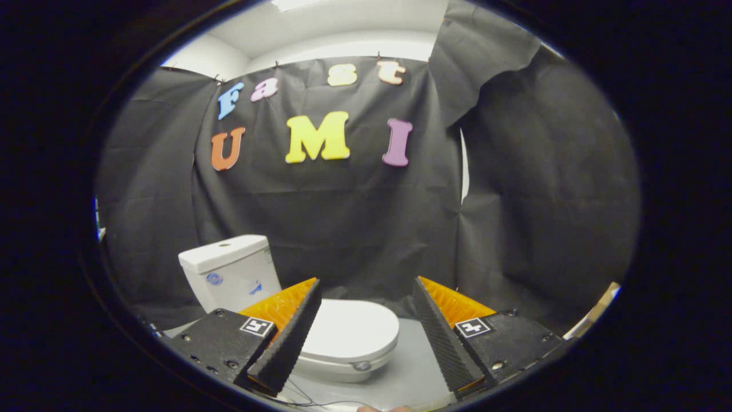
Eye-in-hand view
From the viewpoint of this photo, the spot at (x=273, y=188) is 40.6 inches away.
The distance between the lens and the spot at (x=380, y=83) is 37.1 inches.
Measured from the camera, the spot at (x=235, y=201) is 40.3 inches away.
